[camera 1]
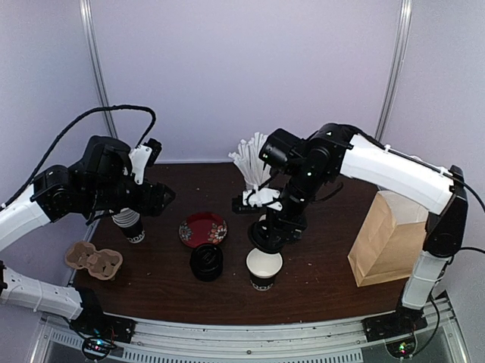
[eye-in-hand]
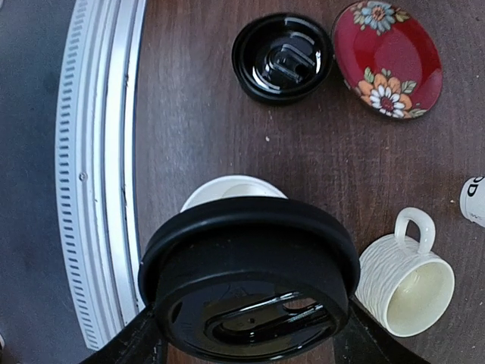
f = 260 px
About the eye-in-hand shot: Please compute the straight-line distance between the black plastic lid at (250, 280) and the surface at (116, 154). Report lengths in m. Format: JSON {"estimate_m": 0.274}
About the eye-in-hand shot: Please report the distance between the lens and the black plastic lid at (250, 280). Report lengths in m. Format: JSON {"estimate_m": 0.068}
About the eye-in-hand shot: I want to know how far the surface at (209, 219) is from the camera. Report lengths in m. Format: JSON {"estimate_m": 0.074}
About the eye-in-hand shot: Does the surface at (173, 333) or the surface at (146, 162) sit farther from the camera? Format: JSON {"estimate": "surface at (146, 162)"}
